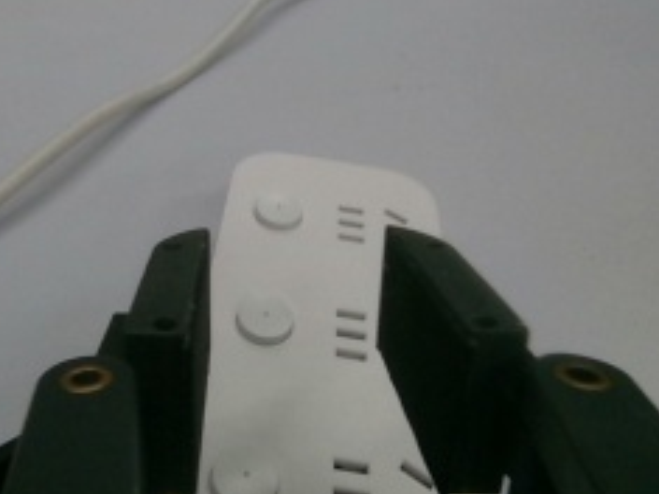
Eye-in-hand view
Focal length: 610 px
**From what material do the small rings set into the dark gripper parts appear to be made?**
Brass-coloured metal

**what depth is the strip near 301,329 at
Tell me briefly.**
It's 15.6 centimetres away.

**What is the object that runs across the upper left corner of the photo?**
It is a white cord.

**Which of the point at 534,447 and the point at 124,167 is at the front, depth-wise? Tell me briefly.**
The point at 534,447 is the nearer one.

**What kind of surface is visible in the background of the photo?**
The surface is plain, smooth and pale grey or white.

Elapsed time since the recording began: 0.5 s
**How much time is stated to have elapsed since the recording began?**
The stated elapsed time is 0.5 seconds.

